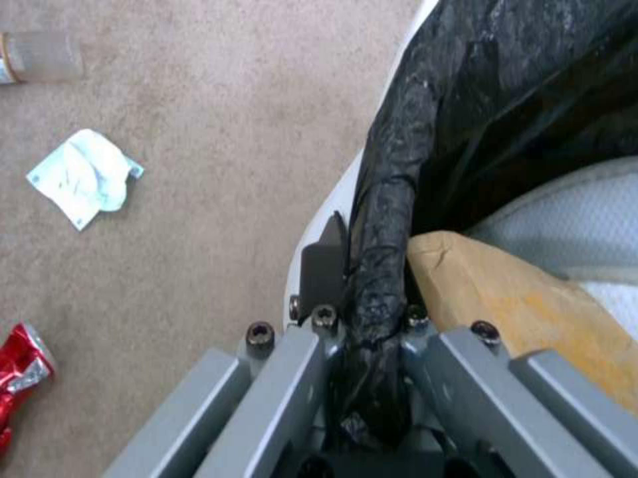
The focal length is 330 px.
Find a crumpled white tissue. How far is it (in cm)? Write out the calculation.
Pixel: (87, 175)
Opposite edges: (57, 147), (120, 208)
Span in pixels = √((120 − 57)² + (208 − 147)²) = 88 px
Real span ≈ 11.0 cm
Depth = focal length × real span / span in pixels = 330 × 11.0 / 88 = 41.2 cm
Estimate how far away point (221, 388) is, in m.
0.076
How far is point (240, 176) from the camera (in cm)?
50.3
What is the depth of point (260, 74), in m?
0.587
